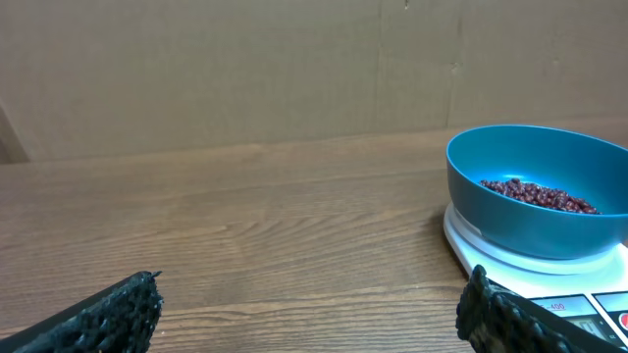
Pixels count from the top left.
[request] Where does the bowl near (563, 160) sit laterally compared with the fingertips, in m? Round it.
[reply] 0.27 metres right.
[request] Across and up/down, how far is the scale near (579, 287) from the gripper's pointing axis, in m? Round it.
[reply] 0.22 metres right and 0.13 metres down.
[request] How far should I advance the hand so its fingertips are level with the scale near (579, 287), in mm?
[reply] 125 millimetres.
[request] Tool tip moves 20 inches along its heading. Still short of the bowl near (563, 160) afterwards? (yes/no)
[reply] No.
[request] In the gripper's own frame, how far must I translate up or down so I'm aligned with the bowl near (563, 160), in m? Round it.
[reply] 0.06 metres down.
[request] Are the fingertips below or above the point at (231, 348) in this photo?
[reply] Above.
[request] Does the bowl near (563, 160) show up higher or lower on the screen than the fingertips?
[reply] Higher.
